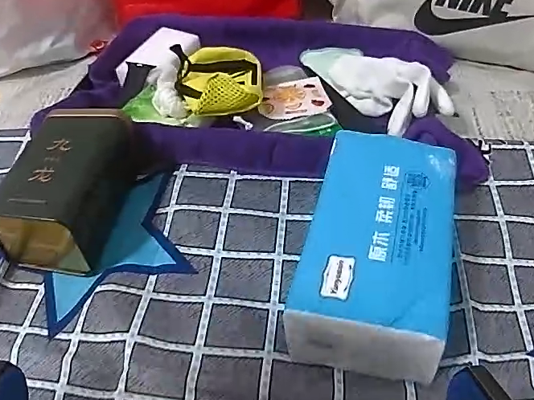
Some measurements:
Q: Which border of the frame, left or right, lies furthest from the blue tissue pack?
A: left
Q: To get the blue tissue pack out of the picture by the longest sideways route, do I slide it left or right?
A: left
